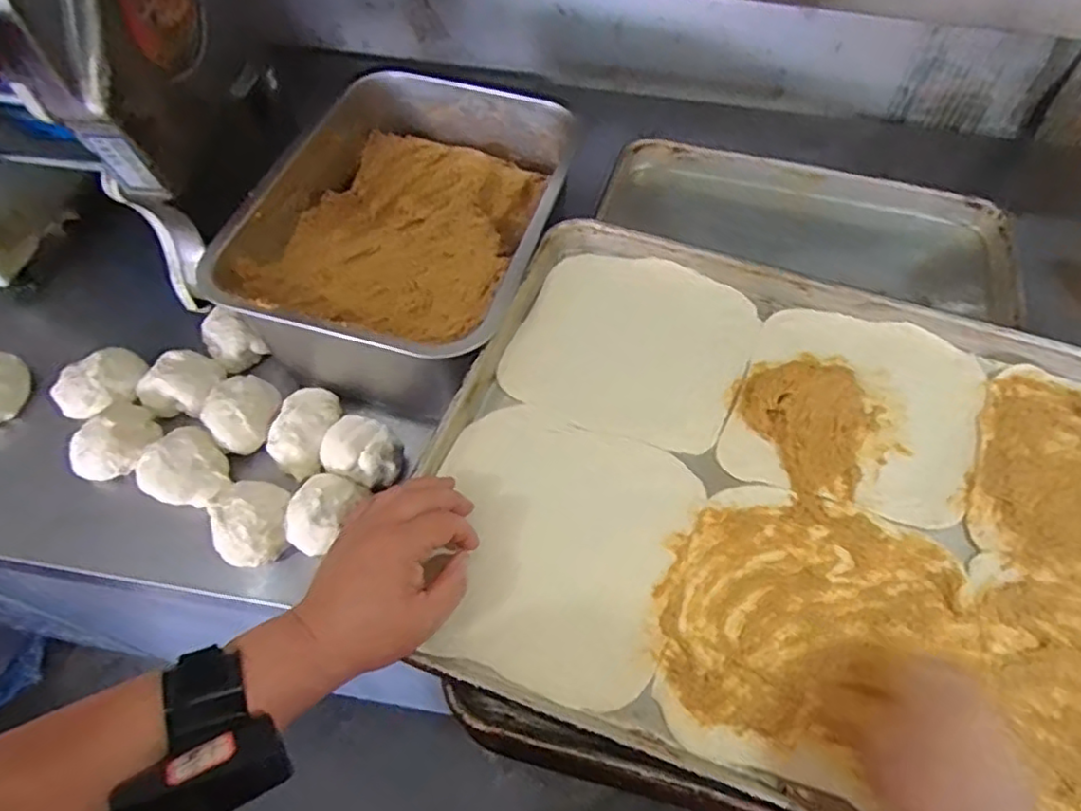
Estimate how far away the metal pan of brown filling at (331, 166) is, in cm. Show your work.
Endpoints: (495, 89), (304, 383)
Real size: about 35.7 cm
Size in pixels = sqrt((495 - 304)^2 + (383 - 89)^2) = 351 px
Focal length: about 650 px
Distance = focal length * real size / size in pixels = 650 * 35.7 / 351 = 66.1 cm
